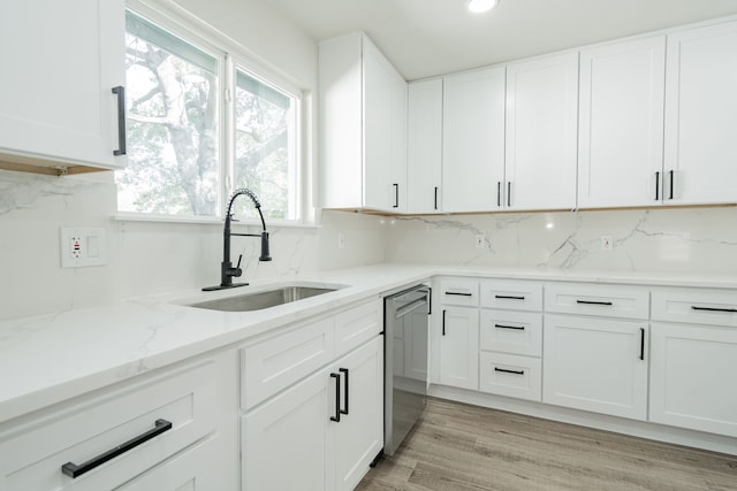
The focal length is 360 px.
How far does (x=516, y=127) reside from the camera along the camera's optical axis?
2.59 meters

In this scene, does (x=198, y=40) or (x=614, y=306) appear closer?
(x=198, y=40)

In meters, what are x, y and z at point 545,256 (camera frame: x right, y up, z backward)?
(1.38, -0.09, -2.79)

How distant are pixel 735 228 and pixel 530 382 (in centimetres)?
167

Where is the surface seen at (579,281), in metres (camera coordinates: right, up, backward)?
(1.29, -0.22, -2.17)

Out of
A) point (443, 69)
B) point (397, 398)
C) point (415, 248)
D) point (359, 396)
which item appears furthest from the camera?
point (415, 248)

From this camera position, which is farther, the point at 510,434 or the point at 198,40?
the point at 510,434

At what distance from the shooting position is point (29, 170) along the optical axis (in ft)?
3.40

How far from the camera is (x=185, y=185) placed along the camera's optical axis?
1.60 m

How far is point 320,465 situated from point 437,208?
205 centimetres

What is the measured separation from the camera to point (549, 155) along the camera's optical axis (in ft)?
8.23

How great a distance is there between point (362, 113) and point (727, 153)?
85.8 inches

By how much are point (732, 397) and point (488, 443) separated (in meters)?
1.29

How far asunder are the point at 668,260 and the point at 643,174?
668 millimetres

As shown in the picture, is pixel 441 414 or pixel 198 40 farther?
pixel 441 414

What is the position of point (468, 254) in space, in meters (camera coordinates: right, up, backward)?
(0.85, -0.08, -3.04)

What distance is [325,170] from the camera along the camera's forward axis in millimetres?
2367

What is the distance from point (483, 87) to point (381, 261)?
1656mm

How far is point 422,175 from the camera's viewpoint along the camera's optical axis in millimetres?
2910

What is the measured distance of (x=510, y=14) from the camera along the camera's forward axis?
2.04 metres

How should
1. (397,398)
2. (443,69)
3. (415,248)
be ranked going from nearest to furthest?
(397,398) < (443,69) < (415,248)

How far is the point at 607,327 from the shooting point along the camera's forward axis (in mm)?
2115

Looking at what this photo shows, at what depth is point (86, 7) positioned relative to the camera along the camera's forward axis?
0.88m
